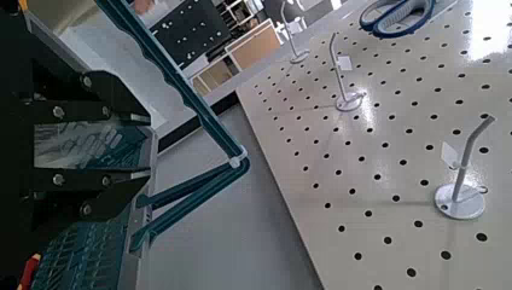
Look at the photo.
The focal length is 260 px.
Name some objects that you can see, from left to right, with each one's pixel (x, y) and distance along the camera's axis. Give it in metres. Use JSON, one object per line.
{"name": "white pegboard", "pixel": [358, 187], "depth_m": 0.267}
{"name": "blue-grey scissors", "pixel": [385, 18], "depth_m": 0.273}

